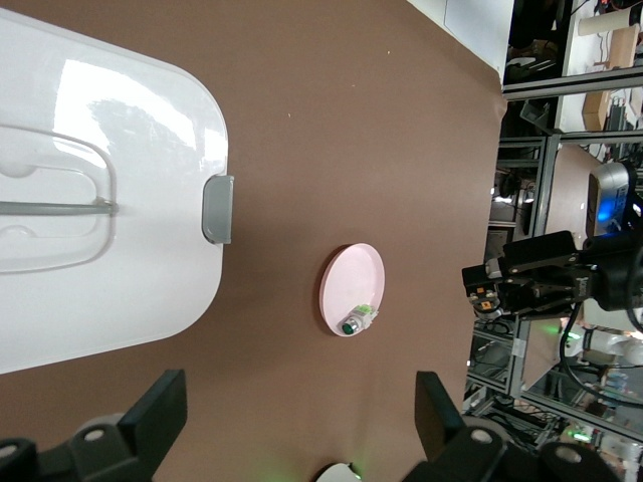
Q1. Guess how far pixel <427, 349> is from the lens. Use inches.
A1. 41.6 inches.

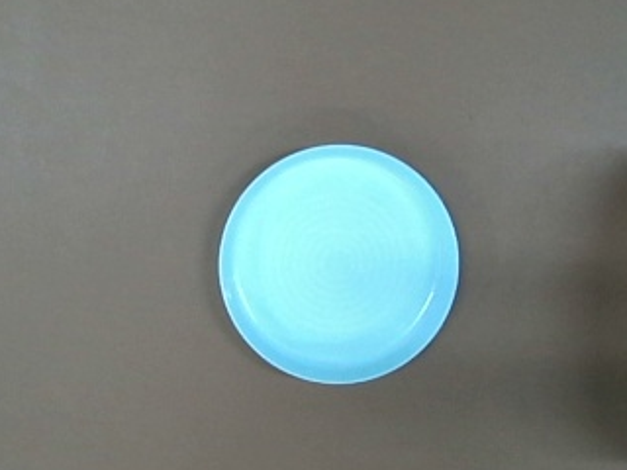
Q2. Guess how far pixel <224, 406> is from the lens. Use inches.
A2. 23.9 inches.

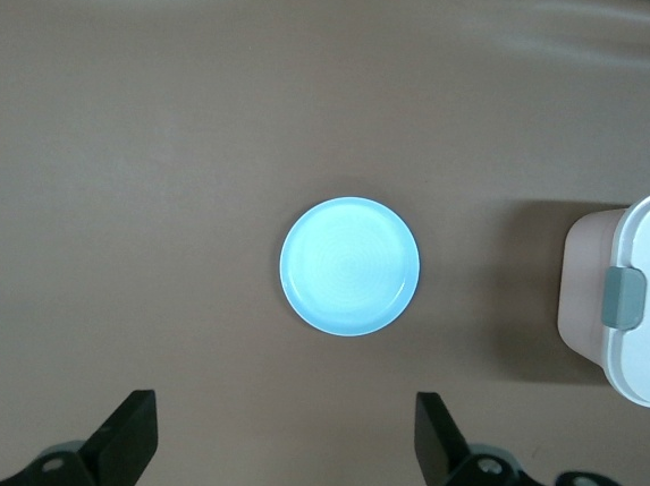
Q3. Guess how far pixel <64, 462> is from the lens. Use inches.
A3. 4.1 inches.

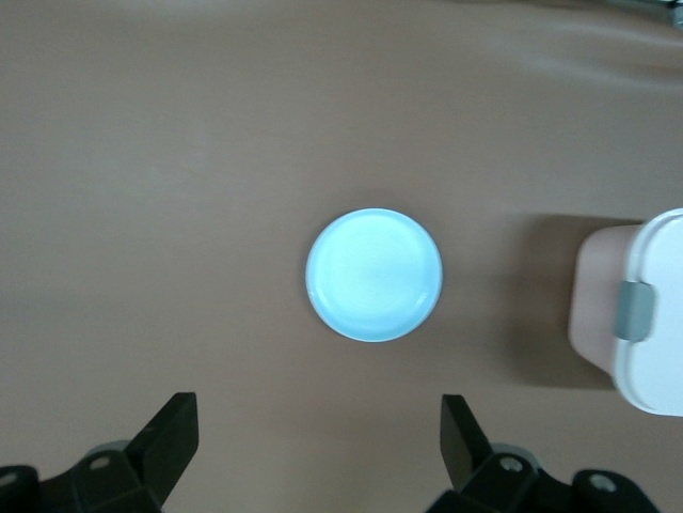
Q4. Guess how far pixel <308, 405> is from the lens. Use inches.
A4. 23.7 inches.

